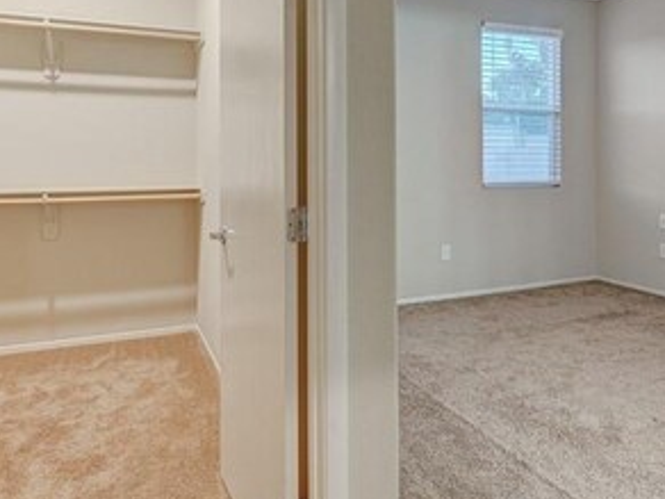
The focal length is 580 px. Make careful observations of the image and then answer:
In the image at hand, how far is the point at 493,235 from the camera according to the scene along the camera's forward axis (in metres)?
4.90

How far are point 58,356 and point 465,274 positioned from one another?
299cm

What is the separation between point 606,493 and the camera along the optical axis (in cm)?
210

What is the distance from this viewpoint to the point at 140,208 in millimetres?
3916

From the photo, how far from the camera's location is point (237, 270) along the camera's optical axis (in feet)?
6.38

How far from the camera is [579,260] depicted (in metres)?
5.29

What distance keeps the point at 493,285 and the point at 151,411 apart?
3.05m

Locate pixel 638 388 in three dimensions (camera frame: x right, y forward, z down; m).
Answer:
(1.57, 2.95, 0.68)

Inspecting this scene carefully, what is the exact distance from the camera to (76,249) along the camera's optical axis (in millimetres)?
3825

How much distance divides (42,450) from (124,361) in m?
1.01

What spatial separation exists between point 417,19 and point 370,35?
341 cm

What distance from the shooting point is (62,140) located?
12.0 feet

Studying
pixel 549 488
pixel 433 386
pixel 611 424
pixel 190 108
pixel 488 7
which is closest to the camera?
pixel 549 488

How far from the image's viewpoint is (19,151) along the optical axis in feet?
11.7

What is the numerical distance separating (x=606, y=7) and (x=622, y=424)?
399 cm

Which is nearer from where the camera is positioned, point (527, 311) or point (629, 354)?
point (629, 354)

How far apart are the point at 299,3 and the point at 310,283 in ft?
2.28

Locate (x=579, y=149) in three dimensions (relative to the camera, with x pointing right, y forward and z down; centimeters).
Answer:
(233, 513, -95)

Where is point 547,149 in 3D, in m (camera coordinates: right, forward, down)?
(1.97, 5.02, -0.93)

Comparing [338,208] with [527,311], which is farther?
[527,311]

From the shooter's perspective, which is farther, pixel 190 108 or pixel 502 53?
pixel 502 53

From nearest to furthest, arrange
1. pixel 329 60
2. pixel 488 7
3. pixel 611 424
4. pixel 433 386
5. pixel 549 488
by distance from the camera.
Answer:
pixel 329 60 → pixel 549 488 → pixel 611 424 → pixel 433 386 → pixel 488 7

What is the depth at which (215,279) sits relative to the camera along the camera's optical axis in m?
3.36
